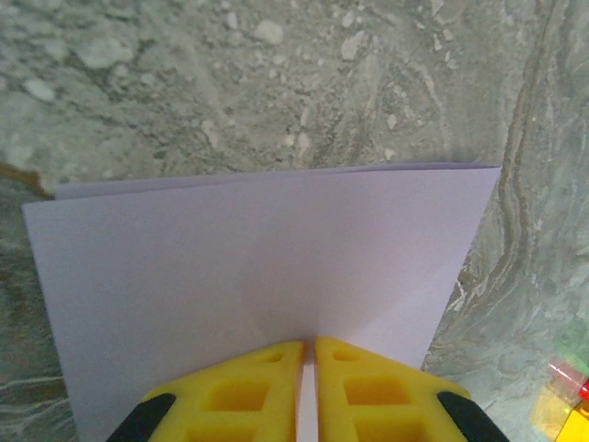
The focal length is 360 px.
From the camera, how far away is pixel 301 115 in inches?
2.47

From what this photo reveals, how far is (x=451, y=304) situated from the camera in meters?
0.124

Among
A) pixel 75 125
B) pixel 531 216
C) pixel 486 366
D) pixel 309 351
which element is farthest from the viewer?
pixel 486 366

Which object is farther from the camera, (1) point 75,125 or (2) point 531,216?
(2) point 531,216

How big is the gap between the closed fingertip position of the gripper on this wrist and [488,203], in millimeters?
70

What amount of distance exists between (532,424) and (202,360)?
1.113 feet

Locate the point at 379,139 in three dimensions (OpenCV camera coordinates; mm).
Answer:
(17, -17, 74)

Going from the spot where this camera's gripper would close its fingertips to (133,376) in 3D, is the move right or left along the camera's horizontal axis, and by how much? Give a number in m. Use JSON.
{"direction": "left", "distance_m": 0.033}

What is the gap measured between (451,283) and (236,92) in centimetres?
9.1

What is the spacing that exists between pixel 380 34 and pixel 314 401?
9.8 centimetres

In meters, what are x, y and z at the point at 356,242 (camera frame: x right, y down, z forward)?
(0.013, 0.005, 0.084)

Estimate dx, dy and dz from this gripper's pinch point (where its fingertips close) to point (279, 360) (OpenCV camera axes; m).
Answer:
(-0.006, -0.005, -0.015)

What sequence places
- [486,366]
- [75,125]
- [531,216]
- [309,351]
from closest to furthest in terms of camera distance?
[75,125] < [309,351] < [531,216] < [486,366]

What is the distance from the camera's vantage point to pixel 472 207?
0.334ft

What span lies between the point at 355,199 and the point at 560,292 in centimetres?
16.3

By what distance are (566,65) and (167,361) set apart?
0.405 ft

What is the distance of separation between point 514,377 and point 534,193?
0.140 m

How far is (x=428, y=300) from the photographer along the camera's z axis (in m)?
0.112

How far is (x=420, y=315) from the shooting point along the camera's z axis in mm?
113

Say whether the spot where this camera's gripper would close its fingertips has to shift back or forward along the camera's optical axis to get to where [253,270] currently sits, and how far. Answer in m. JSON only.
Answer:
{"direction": "back", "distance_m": 0.021}

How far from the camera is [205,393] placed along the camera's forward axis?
6.4 cm

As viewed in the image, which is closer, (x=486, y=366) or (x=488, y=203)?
(x=488, y=203)

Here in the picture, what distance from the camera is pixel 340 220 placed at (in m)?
0.078

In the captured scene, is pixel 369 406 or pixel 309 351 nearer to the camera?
pixel 369 406

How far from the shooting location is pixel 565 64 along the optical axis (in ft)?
0.315

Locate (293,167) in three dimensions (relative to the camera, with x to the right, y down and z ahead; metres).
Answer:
(-0.001, -0.010, 0.066)

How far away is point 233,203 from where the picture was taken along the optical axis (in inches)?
2.51
